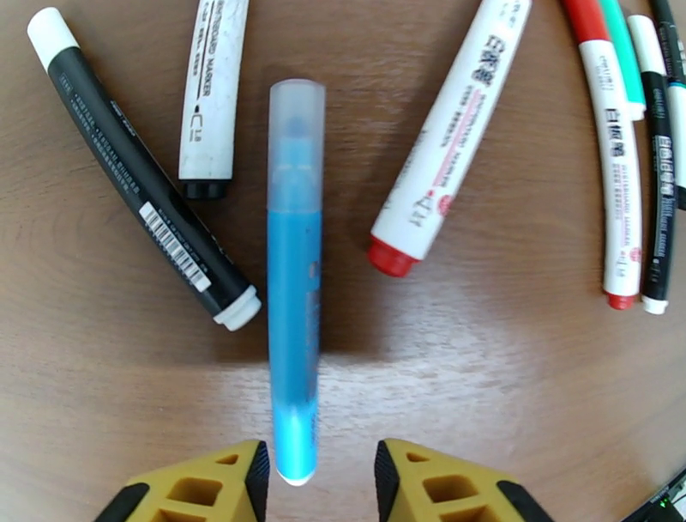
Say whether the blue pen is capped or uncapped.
The blue pen is capped.
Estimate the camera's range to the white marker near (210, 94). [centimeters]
Around 8.4 cm.
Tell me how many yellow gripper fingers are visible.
Two yellow gripper fingers are visible.
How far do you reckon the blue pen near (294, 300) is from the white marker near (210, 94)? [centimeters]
Around 6.0 cm.
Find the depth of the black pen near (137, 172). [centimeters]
Around 8.8 cm.
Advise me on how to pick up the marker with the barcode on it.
Grip it across the middle of its barrel.
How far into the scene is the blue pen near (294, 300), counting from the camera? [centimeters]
Around 9.8 cm.
